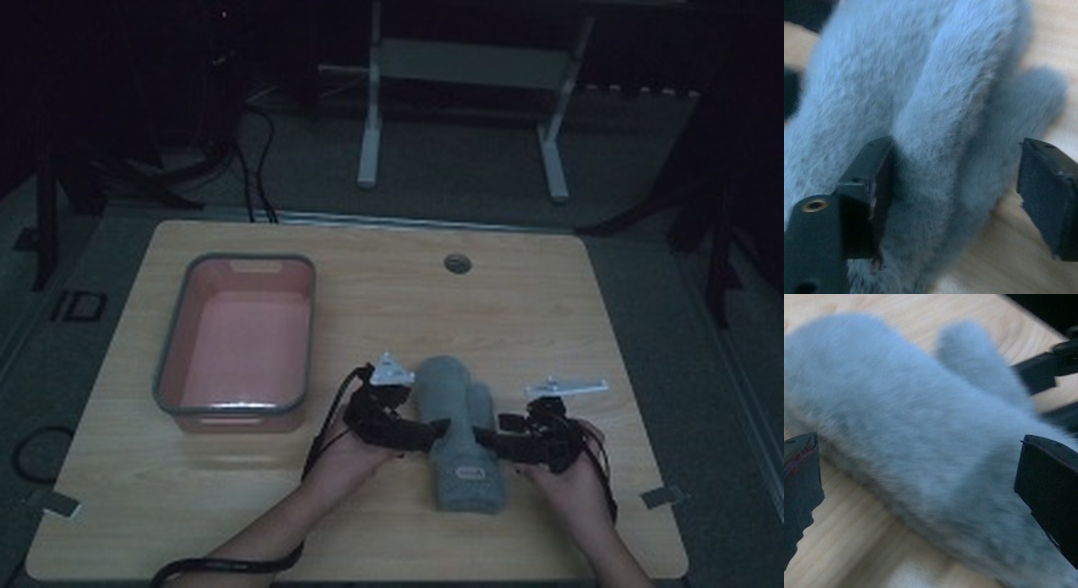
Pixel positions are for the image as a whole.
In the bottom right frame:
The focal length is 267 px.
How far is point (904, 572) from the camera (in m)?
0.13
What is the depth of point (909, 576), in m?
0.13
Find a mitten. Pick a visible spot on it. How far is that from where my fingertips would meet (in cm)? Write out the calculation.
Where the fingertips would meet: at (917, 458), depth ≈ 11.4 cm
Mitten: at (910, 435), depth ≈ 11.8 cm
Ahead = object depth - fingertip depth = 11.8 - 11.4 = 0.4 cm
Right of the fingertips ≈ -0.2 cm
Down from the fingertips ≈ -1.0 cm
Total distance = √(ahead² + right² + down²) = √(0.4² + (-0.2)² + (-1.0)²) = 1.1 cm
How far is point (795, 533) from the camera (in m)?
0.08
